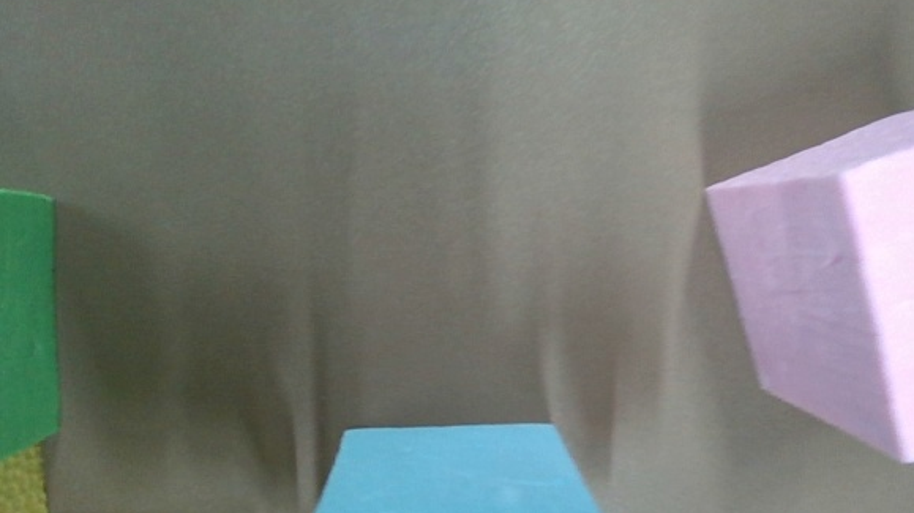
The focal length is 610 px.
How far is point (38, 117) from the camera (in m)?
0.147
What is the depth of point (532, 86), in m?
0.160
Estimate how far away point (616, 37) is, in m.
0.160
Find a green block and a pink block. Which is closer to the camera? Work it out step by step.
Green block: pixel (29, 379), depth ≈ 14.7 cm
Pink block: pixel (864, 242), depth ≈ 11.6 cm
Comparison: 11.6 < 14.7
Closer to the camera: pink block
